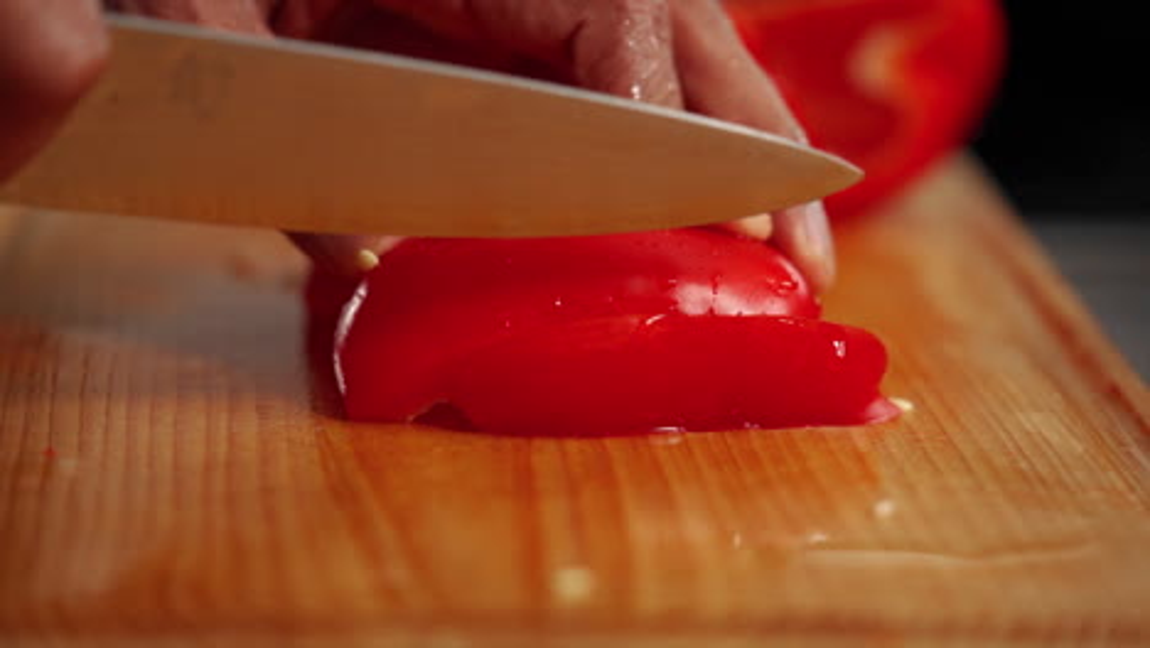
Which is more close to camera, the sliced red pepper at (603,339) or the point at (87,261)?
The sliced red pepper at (603,339)
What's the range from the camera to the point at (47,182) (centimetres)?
About 32.4 cm
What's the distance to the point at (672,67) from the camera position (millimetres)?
About 372 mm
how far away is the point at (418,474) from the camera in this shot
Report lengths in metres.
About 0.330 m
